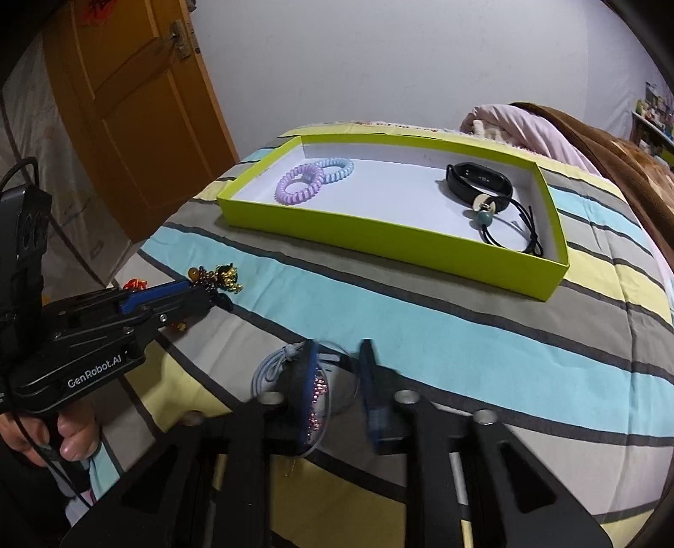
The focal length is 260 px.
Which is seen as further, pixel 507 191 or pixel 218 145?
pixel 218 145

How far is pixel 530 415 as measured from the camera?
0.091 m

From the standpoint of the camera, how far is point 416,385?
11.8 centimetres

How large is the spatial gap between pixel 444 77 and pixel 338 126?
37.90 inches

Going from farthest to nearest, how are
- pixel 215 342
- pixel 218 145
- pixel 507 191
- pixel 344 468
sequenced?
pixel 218 145 → pixel 507 191 → pixel 215 342 → pixel 344 468

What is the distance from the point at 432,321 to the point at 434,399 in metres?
0.045

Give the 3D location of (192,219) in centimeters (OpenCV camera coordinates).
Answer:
(-16.6, -7.4, 26.3)

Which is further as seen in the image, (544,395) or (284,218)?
(284,218)

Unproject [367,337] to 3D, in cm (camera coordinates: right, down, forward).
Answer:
(1.8, 3.0, 14.0)

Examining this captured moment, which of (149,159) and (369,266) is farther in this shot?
(149,159)

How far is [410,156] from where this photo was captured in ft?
0.808

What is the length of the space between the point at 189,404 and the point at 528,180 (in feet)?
1.108

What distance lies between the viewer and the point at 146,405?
0.419ft

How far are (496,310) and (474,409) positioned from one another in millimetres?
62

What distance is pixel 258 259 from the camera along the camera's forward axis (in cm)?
19.5

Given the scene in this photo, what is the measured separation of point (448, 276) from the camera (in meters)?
0.154

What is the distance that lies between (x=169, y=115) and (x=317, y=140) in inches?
36.39

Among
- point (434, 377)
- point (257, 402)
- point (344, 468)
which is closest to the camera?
point (257, 402)

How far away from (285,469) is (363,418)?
4.7cm

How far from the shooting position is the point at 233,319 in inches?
6.43

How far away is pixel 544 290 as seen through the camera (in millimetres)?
122

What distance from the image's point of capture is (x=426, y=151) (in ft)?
0.770

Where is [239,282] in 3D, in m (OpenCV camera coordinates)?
(-0.072, -0.001, 0.185)
